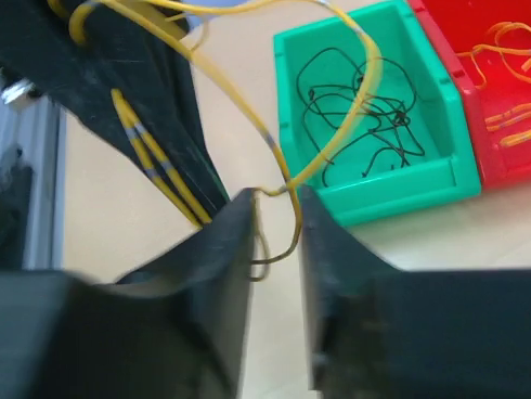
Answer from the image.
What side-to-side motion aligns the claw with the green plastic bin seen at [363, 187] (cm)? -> 5.3 cm right
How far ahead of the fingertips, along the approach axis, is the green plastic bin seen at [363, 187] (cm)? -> around 8.0 cm
